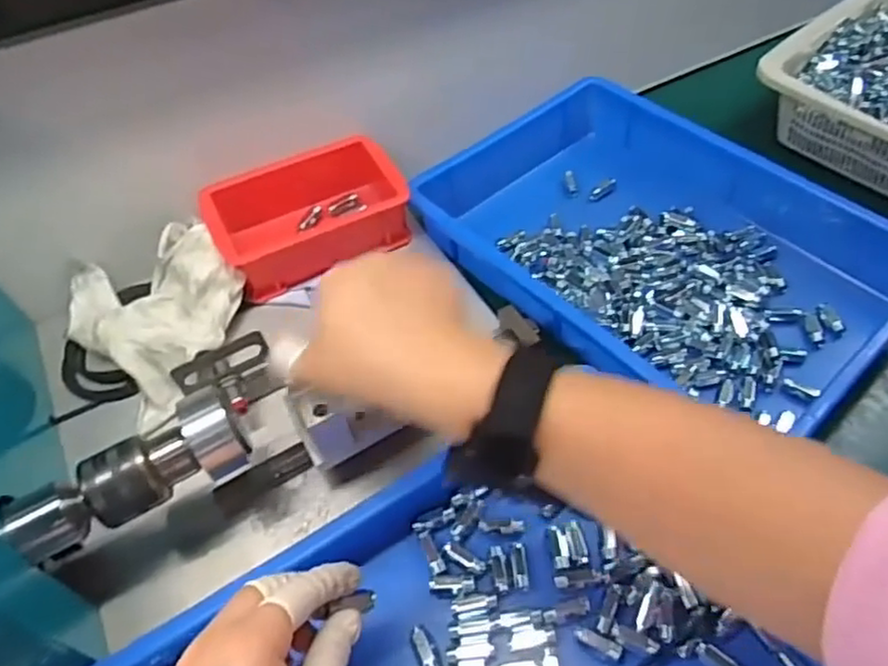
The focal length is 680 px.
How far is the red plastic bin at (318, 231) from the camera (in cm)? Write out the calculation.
Opposite edges: (219, 252), (402, 176)
Actual size ≈ 16.5 cm
Apparent size = √((402 - 219)² + (252 - 176)²) = 198 px
Depth = focal length × actual size / apparent size = 680 × 16.5 / 198 = 56.7 cm
